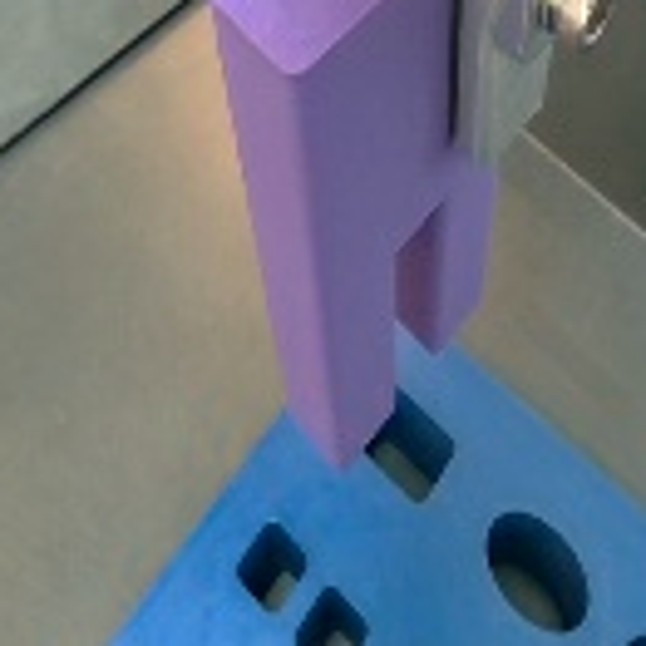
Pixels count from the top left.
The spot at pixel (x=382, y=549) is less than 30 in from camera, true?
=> yep
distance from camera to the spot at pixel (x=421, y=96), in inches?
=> 5.1 in
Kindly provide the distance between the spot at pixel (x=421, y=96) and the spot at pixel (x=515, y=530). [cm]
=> 24.5 cm
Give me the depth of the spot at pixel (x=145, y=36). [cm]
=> 53.6 cm
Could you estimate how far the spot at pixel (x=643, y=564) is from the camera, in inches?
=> 12.4 in
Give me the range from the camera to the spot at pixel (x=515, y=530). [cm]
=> 34.2 cm
